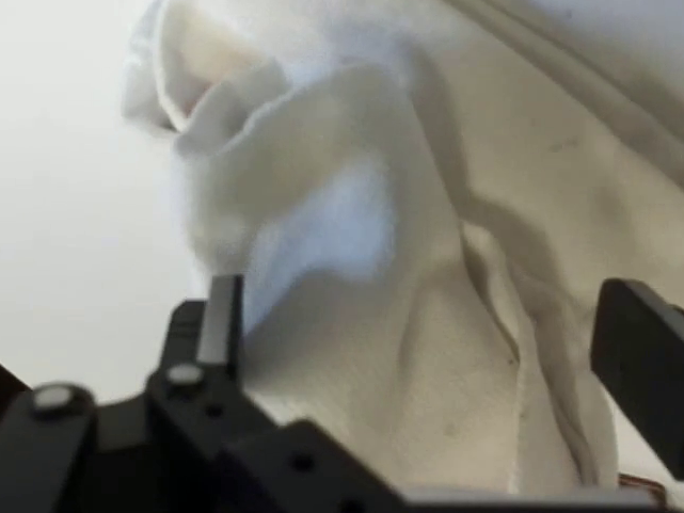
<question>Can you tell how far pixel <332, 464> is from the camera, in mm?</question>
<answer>95 millimetres</answer>
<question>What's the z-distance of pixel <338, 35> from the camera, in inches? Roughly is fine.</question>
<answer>7 inches</answer>
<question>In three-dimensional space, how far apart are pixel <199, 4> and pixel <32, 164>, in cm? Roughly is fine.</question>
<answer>12 centimetres</answer>
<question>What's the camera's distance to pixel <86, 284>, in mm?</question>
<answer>322 millimetres</answer>
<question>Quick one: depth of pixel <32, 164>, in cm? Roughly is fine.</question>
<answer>27 centimetres</answer>
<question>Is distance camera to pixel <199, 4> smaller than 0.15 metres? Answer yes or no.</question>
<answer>no</answer>
